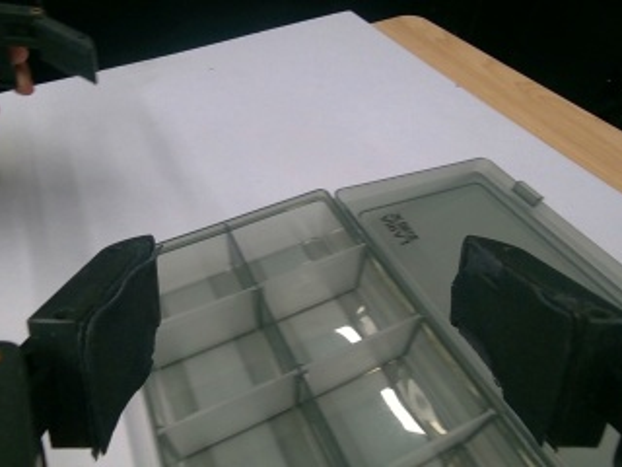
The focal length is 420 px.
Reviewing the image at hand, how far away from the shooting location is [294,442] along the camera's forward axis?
7.86 inches

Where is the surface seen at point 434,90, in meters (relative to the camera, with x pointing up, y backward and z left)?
(0.135, -0.410, -0.115)

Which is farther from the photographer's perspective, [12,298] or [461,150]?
[461,150]

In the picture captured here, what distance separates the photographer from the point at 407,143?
35.5 cm

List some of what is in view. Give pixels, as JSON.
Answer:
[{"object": "lid", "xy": [463, 228]}]

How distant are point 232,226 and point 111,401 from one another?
174 mm

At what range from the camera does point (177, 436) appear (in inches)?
6.66

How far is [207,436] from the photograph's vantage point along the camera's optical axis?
18.5 cm

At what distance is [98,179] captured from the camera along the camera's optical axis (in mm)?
317

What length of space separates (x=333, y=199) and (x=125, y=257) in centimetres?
17.9

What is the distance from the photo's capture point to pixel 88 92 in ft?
1.307

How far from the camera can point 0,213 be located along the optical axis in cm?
29.0

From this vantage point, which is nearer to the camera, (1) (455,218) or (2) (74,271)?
(2) (74,271)

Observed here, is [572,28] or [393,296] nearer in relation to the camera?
[393,296]

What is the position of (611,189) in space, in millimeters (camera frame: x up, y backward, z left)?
(31, -324, -215)

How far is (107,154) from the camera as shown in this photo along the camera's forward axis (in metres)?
0.338

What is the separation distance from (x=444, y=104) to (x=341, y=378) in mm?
284

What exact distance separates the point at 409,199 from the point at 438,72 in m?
0.190
